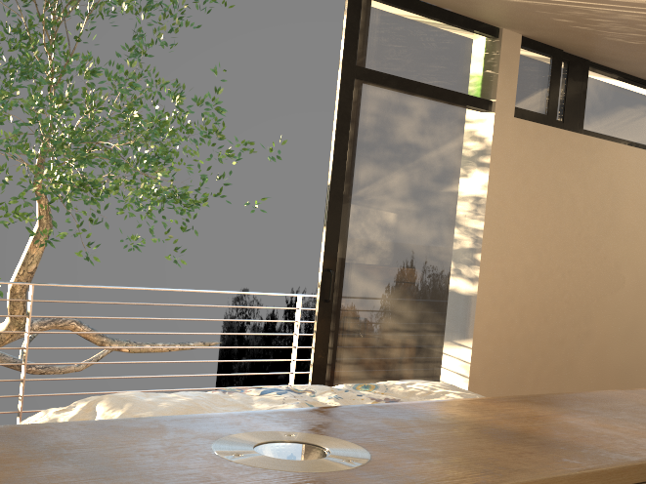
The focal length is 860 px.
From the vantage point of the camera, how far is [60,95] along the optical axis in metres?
7.34

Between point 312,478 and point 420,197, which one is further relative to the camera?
point 420,197

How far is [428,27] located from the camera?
4685 mm

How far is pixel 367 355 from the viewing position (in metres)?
4.59

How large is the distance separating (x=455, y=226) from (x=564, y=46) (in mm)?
1339

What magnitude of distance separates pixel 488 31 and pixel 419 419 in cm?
431

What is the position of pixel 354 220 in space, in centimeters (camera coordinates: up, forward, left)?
(11, 448, -16)

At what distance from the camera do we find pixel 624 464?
81cm

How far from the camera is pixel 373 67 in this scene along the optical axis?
4492 mm

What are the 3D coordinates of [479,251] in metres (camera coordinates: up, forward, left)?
(-0.05, 4.98, -0.91)

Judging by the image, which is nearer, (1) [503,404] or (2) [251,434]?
(2) [251,434]

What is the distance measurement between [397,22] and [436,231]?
1156 mm

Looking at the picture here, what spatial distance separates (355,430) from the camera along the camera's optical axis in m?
0.87

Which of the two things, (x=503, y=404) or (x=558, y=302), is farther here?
(x=558, y=302)

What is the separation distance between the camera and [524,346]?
5.23 m

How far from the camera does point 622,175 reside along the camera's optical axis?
18.7ft

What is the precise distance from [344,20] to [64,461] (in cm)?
393

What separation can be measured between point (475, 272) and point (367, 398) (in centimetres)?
208

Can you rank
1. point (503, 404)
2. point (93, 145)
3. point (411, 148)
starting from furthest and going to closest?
point (93, 145) → point (411, 148) → point (503, 404)

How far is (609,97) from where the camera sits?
5.70m

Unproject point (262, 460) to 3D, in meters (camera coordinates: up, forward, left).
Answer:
(-0.18, 0.73, 0.05)

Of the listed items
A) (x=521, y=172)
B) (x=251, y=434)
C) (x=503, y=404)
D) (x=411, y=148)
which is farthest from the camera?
(x=521, y=172)

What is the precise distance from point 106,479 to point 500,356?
466cm
